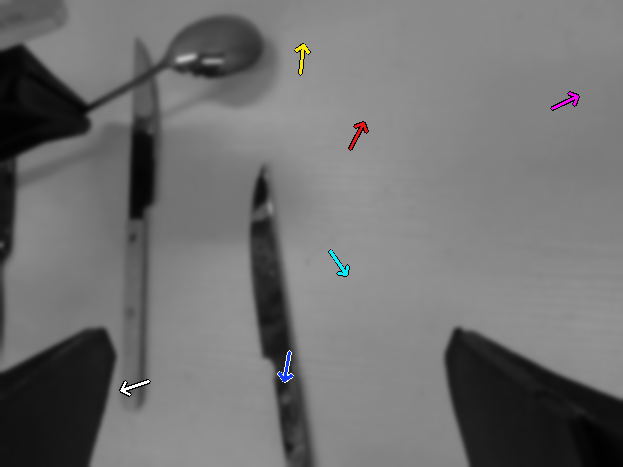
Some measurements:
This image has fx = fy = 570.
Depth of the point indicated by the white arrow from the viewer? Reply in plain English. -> 331 millimetres from the camera.
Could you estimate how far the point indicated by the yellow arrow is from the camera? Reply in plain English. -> About 339 millimetres.
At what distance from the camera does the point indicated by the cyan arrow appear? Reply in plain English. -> Depth: 312 millimetres.
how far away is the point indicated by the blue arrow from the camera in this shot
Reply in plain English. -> Somewhere near 306 millimetres.
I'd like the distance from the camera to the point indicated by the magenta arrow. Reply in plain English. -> Looks like 297 millimetres.
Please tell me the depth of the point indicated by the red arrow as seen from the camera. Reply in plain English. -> Somewhere near 323 millimetres.
